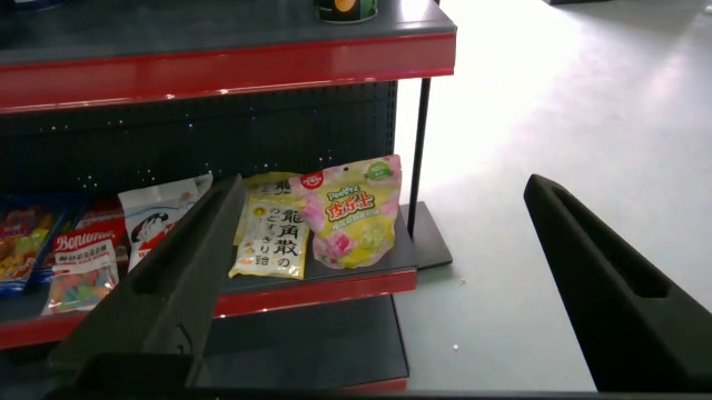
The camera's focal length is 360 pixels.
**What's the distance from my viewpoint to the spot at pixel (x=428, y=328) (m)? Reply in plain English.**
It's about 1.192 m away.

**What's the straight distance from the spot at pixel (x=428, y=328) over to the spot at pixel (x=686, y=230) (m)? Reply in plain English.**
Somewhere around 1.162 m.

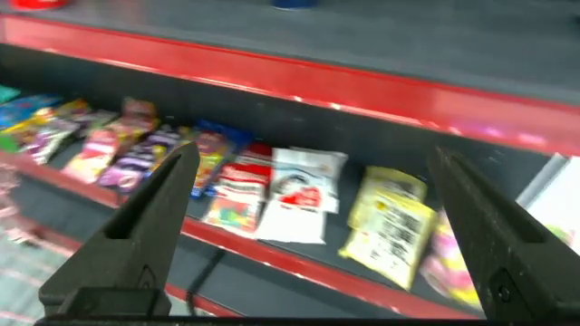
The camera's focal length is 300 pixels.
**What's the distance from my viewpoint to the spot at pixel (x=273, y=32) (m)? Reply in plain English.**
It's about 0.349 m away.

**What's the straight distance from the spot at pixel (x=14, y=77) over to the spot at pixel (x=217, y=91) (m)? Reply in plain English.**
Somewhere around 0.916 m.

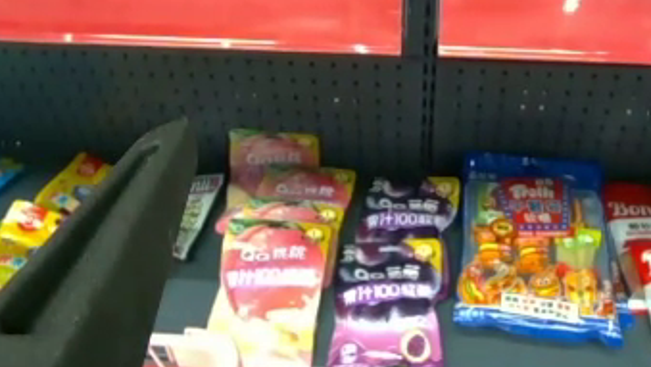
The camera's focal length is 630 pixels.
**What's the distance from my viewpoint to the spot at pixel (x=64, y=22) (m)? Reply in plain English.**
It's about 0.336 m away.

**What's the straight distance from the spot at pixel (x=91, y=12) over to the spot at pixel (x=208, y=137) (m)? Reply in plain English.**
Somewhere around 0.467 m.

